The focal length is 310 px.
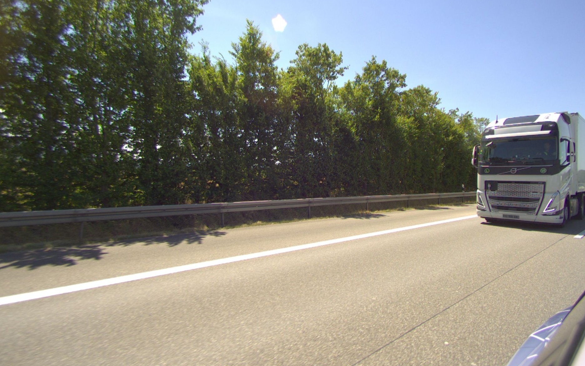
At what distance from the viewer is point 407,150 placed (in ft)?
74.2

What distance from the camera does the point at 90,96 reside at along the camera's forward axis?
33.9ft

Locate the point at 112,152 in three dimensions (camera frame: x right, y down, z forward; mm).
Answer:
(-6183, -1005, 10675)

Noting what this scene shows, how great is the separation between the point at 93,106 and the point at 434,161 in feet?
79.9

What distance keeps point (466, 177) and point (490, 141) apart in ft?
66.7

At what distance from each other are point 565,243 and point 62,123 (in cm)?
1450

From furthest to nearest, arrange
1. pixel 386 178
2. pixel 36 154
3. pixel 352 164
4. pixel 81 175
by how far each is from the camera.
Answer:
pixel 386 178 > pixel 352 164 > pixel 81 175 > pixel 36 154

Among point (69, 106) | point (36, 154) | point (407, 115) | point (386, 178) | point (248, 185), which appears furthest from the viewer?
point (407, 115)

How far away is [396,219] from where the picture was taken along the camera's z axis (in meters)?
11.8

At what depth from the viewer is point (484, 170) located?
1144 centimetres

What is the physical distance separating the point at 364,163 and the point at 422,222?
8.50 meters

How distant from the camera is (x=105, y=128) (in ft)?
35.0

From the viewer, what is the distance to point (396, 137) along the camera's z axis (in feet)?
70.9

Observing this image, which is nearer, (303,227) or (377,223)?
(303,227)

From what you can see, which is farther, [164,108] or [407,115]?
[407,115]

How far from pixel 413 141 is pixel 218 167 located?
55.4 ft

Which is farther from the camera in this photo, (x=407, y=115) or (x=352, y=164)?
(x=407, y=115)

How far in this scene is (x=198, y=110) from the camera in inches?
492

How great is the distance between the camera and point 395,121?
20.6 m

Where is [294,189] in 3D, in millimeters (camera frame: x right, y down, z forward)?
(95, 309, 16000)

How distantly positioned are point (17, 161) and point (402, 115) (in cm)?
2144

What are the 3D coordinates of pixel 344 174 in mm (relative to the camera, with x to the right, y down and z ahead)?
(3142, -483, 18599)

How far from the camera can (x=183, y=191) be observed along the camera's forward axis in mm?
12099
